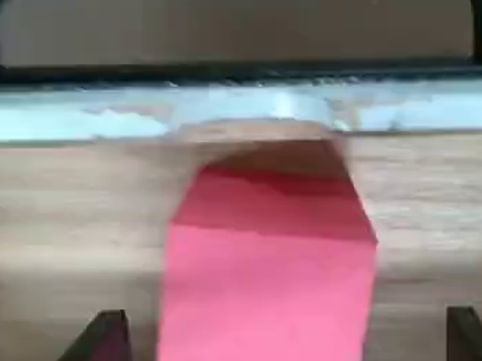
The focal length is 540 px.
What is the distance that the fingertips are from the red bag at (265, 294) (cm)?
1.6
